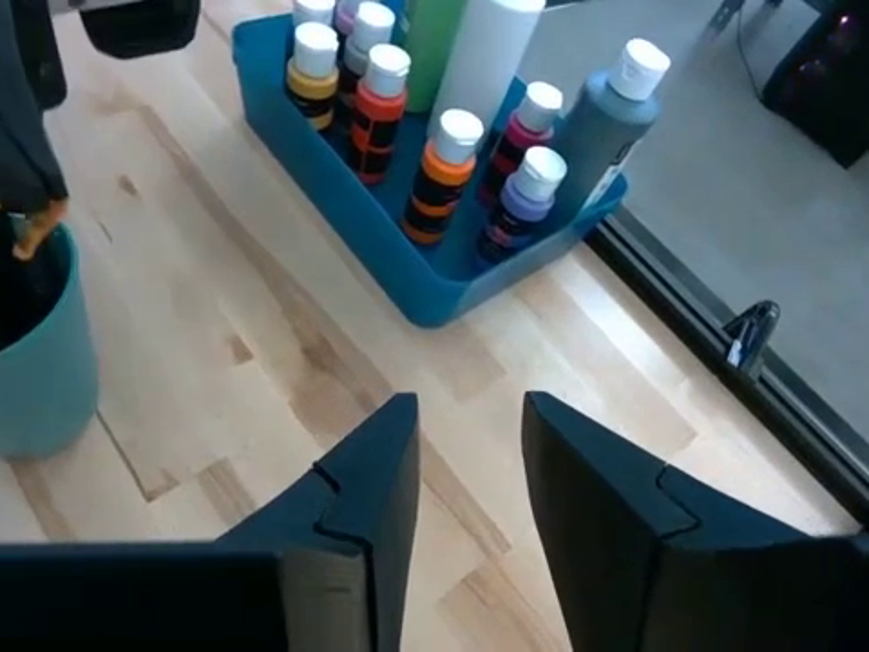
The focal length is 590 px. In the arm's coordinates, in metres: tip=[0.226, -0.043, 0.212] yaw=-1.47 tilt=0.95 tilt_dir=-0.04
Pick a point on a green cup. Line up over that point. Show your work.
Green cup: at (9, 401)
Where the gripper would land: (360, 599)
Error right in the image ≈ -0.149 m
Error up in the image ≈ 0.052 m
Image right, in the arm's axes = (cos(yaw), sin(yaw)) = (cos(-1.47), sin(-1.47)) = (0.101, -0.995)
Image up, in the arm's axes = (-sin(yaw), cos(yaw)) = (0.995, 0.101)
Move = error right · image right + error up · image up = -0.149 · (0.101, -0.995) + 0.052 · (0.995, 0.101) = (0.037, 0.154) m
Goal = tip + move = (0.226, -0.043) + (0.037, 0.154) = (0.263, 0.111) m
Length of the move = √(0.037² + 0.154²) = 0.158 m
Lined up before moving (within 0.02 m)? 0.158 ≥ 0.02, so no
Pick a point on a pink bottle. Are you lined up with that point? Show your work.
Pink bottle: at (529, 133)
Where the gripper would land: (360, 599)
Error right in the image ≈ 0.090 m
Error up in the image ≈ 0.287 m
Image right, in the arm's axes = (cos(yaw), sin(yaw)) = (cos(-1.47), sin(-1.47)) = (0.101, -0.995)
Image up, in the arm's axes = (-sin(yaw), cos(yaw)) = (0.995, 0.101)
Move = error right · image right + error up · image up = 0.090 · (0.101, -0.995) + 0.287 · (0.995, 0.101) = (0.295, -0.061) m
Goal = tip + move = (0.226, -0.043) + (0.295, -0.061) = (0.521, -0.104) m
Length of the move = √(0.295² + (-0.061)²) = 0.301 m
Lined up (within 0.02 m)? 0.301 ≥ 0.02, so no
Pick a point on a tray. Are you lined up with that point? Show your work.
Tray: at (437, 281)
Where the gripper would land: (360, 599)
Error right in the image ≈ 0.027 m
Error up in the image ≈ 0.159 m
Image right, in the arm's axes = (cos(yaw), sin(yaw)) = (cos(-1.47), sin(-1.47)) = (0.101, -0.995)
Image up, in the arm's axes = (-sin(yaw), cos(yaw)) = (0.995, 0.101)
Move = error right · image right + error up · image up = 0.027 · (0.101, -0.995) + 0.159 · (0.995, 0.101) = (0.161, -0.011) m
Goal = tip + move = (0.226, -0.043) + (0.161, -0.011) = (0.387, -0.054) m
Length of the move = √(0.161² + (-0.011)²) = 0.161 m
Lined up (within 0.02 m)? 0.161 ≥ 0.02, so no
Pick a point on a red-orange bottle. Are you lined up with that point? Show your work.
Red-orange bottle: at (381, 98)
Where the gripper would land: (360, 599)
Error right in the image ≈ -0.014 m (measured in the arm's xy plane; from this camera angle, the point appears right of the landing spot)
Error up in the image ≈ 0.289 m
Image right, in the arm's axes = (cos(yaw), sin(yaw)) = (cos(-1.47), sin(-1.47)) = (0.101, -0.995)
Image up, in the arm's axes = (-sin(yaw), cos(yaw)) = (0.995, 0.101)
Move = error right · image right + error up · image up = -0.014 · (0.101, -0.995) + 0.289 · (0.995, 0.101) = (0.286, 0.043) m
Goal = tip + move = (0.226, -0.043) + (0.286, 0.043) = (0.512, 0.000) m
Length of the move = √(0.286² + 0.043²) = 0.289 m
Lined up (within 0.02 m)? 0.289 ≥ 0.02, so no
